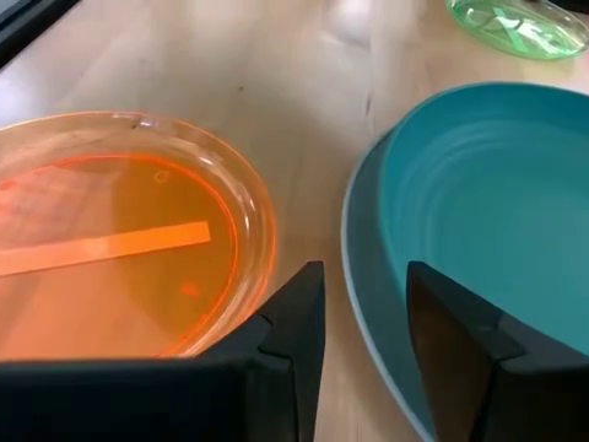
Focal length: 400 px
(1) I need to know which of the teal plate at column 560, row 233 and point column 214, row 383 is farther from the camera.
Solution: That would be the teal plate at column 560, row 233.
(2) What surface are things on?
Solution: They are on a light brown, shiny surface that looks like a wooden table.
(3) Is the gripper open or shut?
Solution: Open
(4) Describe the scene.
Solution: A see-through orange plate with an orange strip across it is on the left, and a teal plate is on the right. Part of a clear green dish shows at the top right. Two black gripper fingers reach in from the bottom.
(5) Under 100 mm from the camera, the orange plate at column 81, row 233? True or false?
Solution: false
